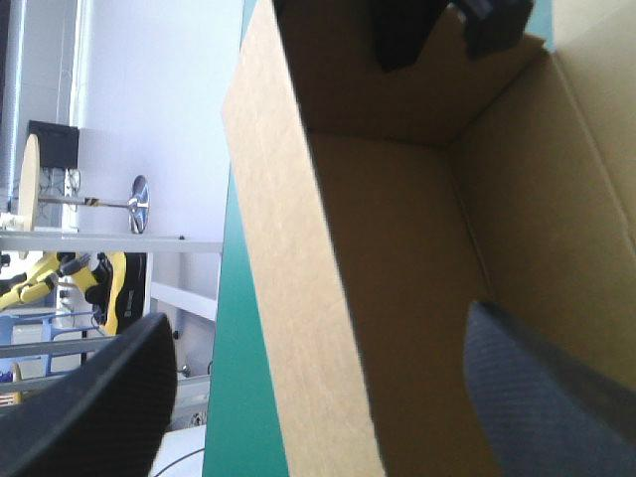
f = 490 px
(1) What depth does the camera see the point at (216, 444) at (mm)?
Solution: About 685mm
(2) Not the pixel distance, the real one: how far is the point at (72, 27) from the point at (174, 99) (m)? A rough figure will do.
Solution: About 2.02m
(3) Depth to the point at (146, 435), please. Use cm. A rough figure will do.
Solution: About 10cm
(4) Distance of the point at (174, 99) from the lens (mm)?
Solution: About 2908mm
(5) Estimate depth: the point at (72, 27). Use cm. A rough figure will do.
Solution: About 422cm
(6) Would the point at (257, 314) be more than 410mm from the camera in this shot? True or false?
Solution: True
